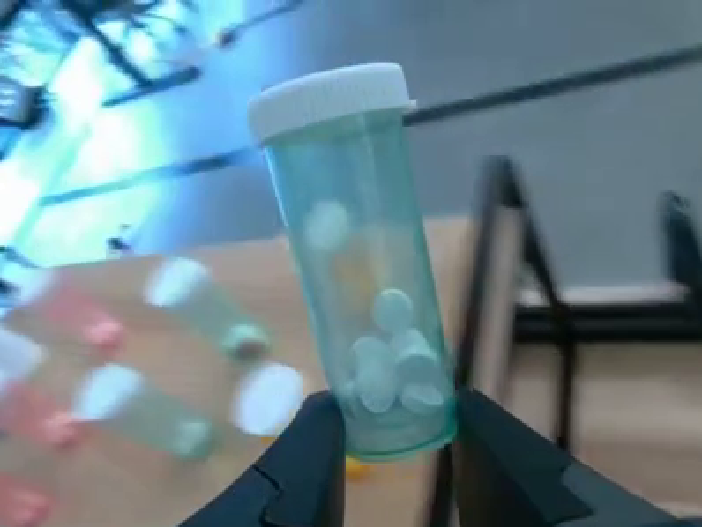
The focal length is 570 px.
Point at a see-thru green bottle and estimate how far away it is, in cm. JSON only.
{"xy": [355, 265], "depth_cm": 9.4}
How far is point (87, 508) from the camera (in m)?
0.300
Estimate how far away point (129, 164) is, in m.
2.762
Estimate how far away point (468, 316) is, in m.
0.258
